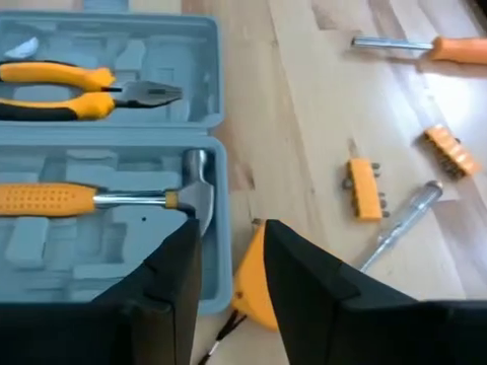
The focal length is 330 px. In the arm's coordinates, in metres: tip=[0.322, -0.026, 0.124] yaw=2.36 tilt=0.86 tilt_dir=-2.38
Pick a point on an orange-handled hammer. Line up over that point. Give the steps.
Orange-handled hammer: pixel (66, 198)
Going straight down, the gripper lands at: (223, 291)
Offset right in the picture ≈ -0.104 m
Offset up in the picture ≈ 0.058 m
Picture right, in the arm's axes = (cos(yaw), sin(yaw)) = (cos(2.36), sin(2.36)) = (-0.710, 0.704)
Picture up, in the arm's axes = (-sin(yaw), cos(yaw)) = (-0.704, -0.710)
Move = offset right * picture right + offset up * picture up = -0.104 * (-0.710, 0.704) + 0.058 * (-0.704, -0.710) = (0.033, -0.114) m
New position = tip + move = (0.322, -0.026) + (0.033, -0.114) = (0.355, -0.140) m
Length of the move = sqrt(0.033^2 + (-0.114)^2) = 0.119 m
Lined up before the move (within 0.02 m)? 0.119 >= 0.02, so no
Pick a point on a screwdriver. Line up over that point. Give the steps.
Screwdriver: pixel (470, 48)
Going straight down, the gripper lands at: (223, 291)
Offset right in the picture ≈ 0.242 m
Offset up in the picture ≈ 0.227 m
Picture right, in the arm's axes = (cos(yaw), sin(yaw)) = (cos(2.36), sin(2.36)) = (-0.710, 0.704)
Picture up, in the arm's axes = (-sin(yaw), cos(yaw)) = (-0.704, -0.710)
Move = offset right * picture right + offset up * picture up = 0.242 * (-0.710, 0.704) + 0.227 * (-0.704, -0.710) = (-0.332, 0.009) m
New position = tip + move = (0.322, -0.026) + (-0.332, 0.009) = (-0.010, -0.017) m
Length of the move = sqrt((-0.332)^2 + 0.009^2) = 0.332 m
Lined up before the move (within 0.02 m)? 0.332 >= 0.02, so no
